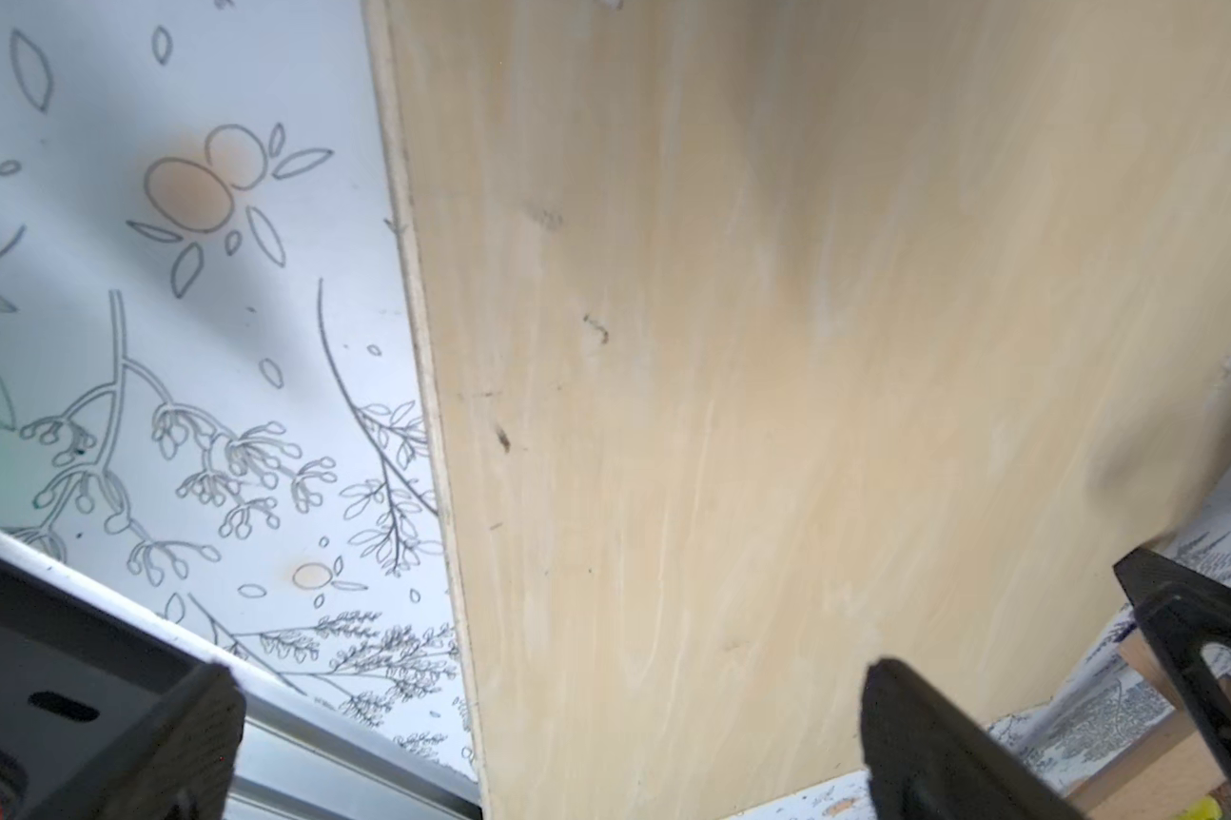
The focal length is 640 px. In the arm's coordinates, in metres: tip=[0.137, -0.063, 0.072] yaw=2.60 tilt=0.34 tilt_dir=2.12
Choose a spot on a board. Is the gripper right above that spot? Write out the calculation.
Board: at (916, 93)
Where the gripper would land: (467, 430)
Error right in the image ≈ 0.092 m
Error up in the image ≈ 0.058 m
Image right, in the arm's axes = (cos(yaw), sin(yaw)) = (cos(2.60), sin(2.60)) = (-0.857, 0.516)
Image up, in the arm's axes = (-sin(yaw), cos(yaw)) = (-0.516, -0.857)
Move = error right × image right + error up × image up = 0.092 × (-0.857, 0.516) + 0.058 × (-0.516, -0.857) = (-0.109, -0.002) m
Goal = tip + move = (0.137, -0.063) + (-0.109, -0.002) = (0.028, -0.065) m
Length of the move = √((-0.109)² + (-0.002)²) = 0.109 m
Lined up (within 0.02 m)? 0.109 ≥ 0.02, so no
